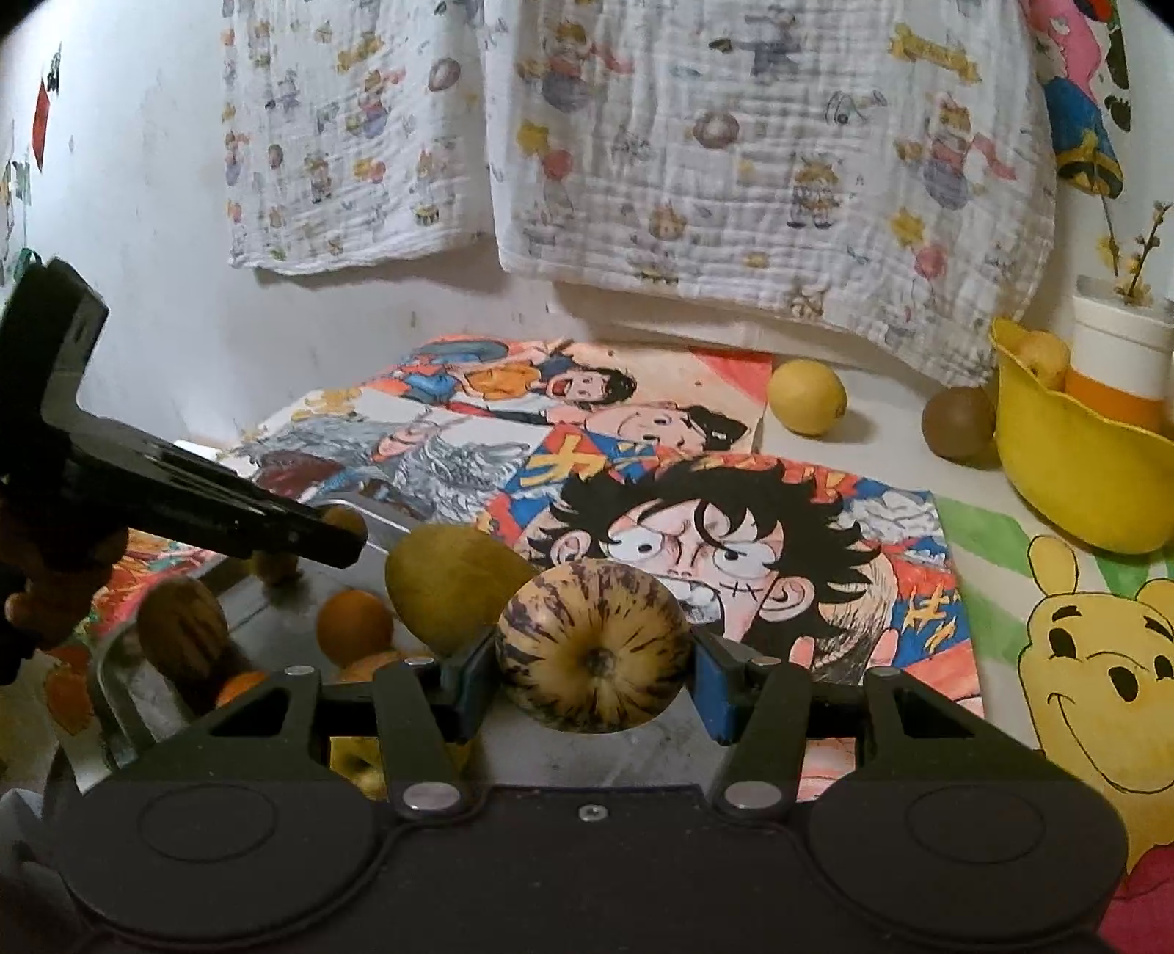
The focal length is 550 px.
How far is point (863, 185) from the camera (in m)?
0.32
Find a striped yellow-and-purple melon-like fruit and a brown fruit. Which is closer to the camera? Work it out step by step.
Striped yellow-and-purple melon-like fruit: at (593, 646), depth ≈ 12.0 cm
Brown fruit: at (180, 624), depth ≈ 19.1 cm
Depths: 12.0 < 19.1
Closer to the camera: striped yellow-and-purple melon-like fruit
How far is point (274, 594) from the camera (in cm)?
26.2
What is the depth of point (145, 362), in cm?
100.0
